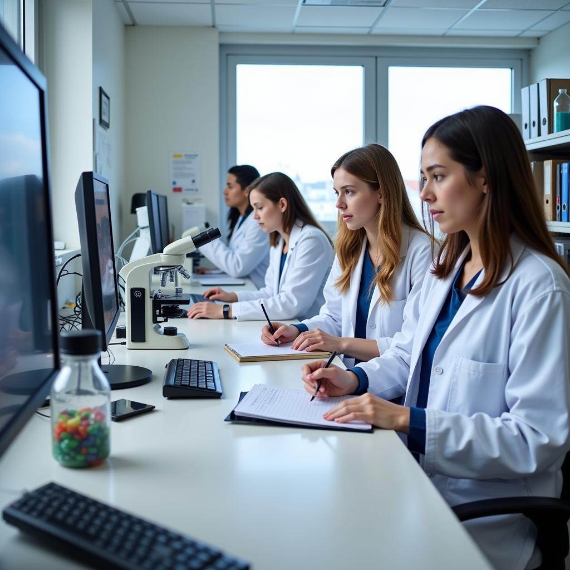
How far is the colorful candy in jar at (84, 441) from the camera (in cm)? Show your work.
Edge pixels: (82, 408), (82, 469)
Actual span ≈ 8.4 cm
Apparent span = 469 - 408 = 61 px
Focal length ≈ 590 px
Distance from the camera = focal length × actual span / apparent span = 590 × 8.4 / 61 = 81.2 cm
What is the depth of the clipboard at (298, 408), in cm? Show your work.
Edge pixels: (225, 418), (372, 431)
Actual span ≈ 25.6 cm
Apparent span = √((372 - 225)² + (431 - 418)²) = 148 px
Distance from the camera = focal length × actual span / apparent span = 590 × 25.6 / 148 = 102.1 cm
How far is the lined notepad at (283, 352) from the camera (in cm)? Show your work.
Edge pixels: (233, 356), (329, 352)
Actual span ≈ 26.0 cm
Apparent span = √((329 - 233)² + (356 - 352)²) = 96 px
Distance from the camera = focal length × actual span / apparent span = 590 × 26.0 / 96 = 159.8 cm
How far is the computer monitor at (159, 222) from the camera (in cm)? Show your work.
Edge pixels: (154, 192), (159, 252)
Actual span ≈ 28.8 cm
Apparent span = √((159 - 154)² + (252 - 192)²) = 60 px
Distance from the camera = focal length × actual span / apparent span = 590 × 28.8 / 60 = 283.2 cm
